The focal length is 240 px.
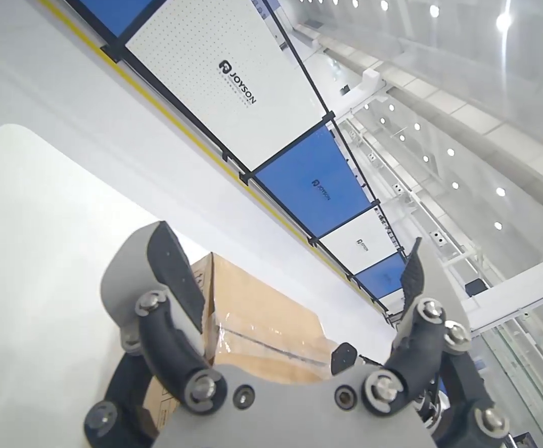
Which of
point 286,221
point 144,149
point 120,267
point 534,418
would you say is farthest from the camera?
point 534,418

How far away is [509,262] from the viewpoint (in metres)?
4.81

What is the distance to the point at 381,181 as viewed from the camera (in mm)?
6622

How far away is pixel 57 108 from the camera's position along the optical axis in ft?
4.06

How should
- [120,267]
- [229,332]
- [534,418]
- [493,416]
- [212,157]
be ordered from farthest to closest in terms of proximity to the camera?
[534,418] → [212,157] → [229,332] → [120,267] → [493,416]

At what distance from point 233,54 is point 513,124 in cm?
541.3

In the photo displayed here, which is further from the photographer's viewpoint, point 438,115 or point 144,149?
point 438,115

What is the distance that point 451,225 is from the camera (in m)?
5.93

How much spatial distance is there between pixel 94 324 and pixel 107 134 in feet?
4.79

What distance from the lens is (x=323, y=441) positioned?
0.164ft

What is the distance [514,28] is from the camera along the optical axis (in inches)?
118.11

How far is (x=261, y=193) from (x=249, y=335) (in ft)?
8.65

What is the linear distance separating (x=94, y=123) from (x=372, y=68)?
744.2 centimetres

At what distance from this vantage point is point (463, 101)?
485.3 cm

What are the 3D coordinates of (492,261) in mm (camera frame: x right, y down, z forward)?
(5190, 880, 5065)

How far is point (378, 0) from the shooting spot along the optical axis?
17.254 feet

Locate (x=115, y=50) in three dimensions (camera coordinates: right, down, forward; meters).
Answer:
(-1.170, -1.295, 1.827)

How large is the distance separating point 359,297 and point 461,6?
215.16 inches

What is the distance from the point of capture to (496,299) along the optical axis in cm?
447.3

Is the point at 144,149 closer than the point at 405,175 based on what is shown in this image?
Yes

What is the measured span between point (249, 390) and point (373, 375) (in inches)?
1.28

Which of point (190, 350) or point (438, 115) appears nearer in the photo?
point (190, 350)

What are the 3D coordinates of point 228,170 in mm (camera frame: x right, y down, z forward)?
(-428, -541, 2494)
